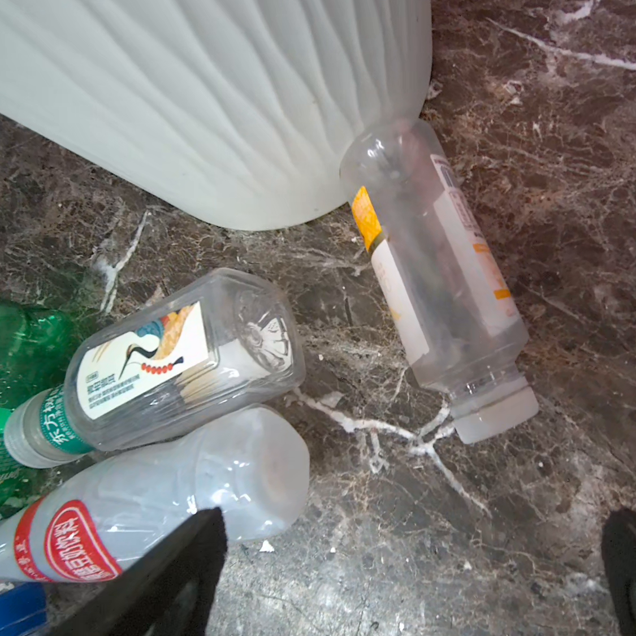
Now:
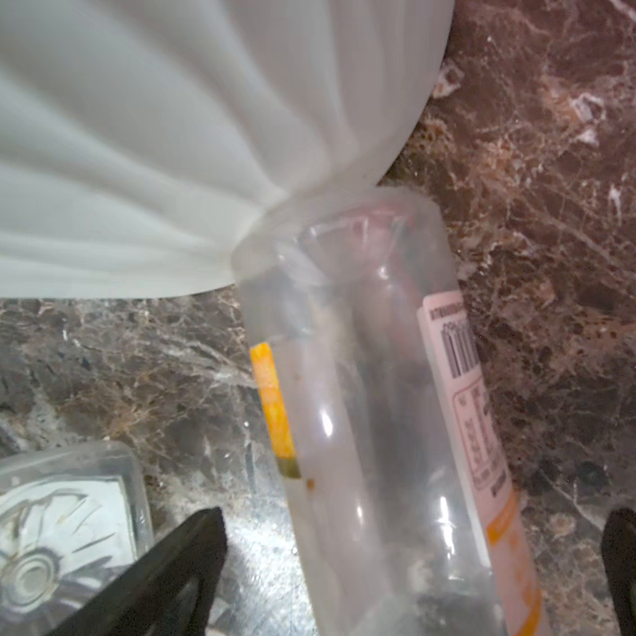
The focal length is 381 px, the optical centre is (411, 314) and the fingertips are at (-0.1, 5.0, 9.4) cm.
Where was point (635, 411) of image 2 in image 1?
[569, 238]
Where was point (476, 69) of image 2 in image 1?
[449, 81]
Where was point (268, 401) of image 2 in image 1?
[365, 214]
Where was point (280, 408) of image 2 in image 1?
[372, 213]
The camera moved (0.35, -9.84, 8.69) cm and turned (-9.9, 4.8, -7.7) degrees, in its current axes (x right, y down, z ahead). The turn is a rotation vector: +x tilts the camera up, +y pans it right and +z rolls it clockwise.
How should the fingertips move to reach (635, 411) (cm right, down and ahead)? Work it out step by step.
In image 1: (569, 238)
Lens distortion: small
Corrected for the turn = (569, 238) rotated by (9.9, -4.8, 7.7) degrees = (552, 191)
Shift in y = 191 − 411 = -220 px
Pixels from centre = 191 − 314 = -123 px
Depth = (focal length × move down − pixels from centre × move ahead) / shift = (381 × (-9.84) − (-123) × 8.69) / (-220) = (-3749.04 − (-1068.87)) / (-220) = -2680.17 / (-220) = 12.2 cm
Right of the camera ≈ 7.2 cm
Down from the camera ≈ 2.9 cm
Offset = (right, down, depth) − fingertips = (7.2, 2.9, 12.2) − (-0.1, 5.0, 9.4) = (7.3, -2.1, 2.8) cm
Between the fingers? no
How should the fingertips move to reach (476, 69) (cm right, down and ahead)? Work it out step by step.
In image 1: (449, 81)
Lens distortion: small, but non-square pixels can throw off triangulation
Estimated depth ≈ 13.6 cm
Right of the camera ≈ 2.3 cm
Down from the camera ≈ -8.2 cm
Offset = (right, down, depth) − fingertips = (2.3, -8.2, 13.6) − (-0.1, 5.0, 9.4) = (2.4, -13.2, 4.2) cm
Between the fingers? no
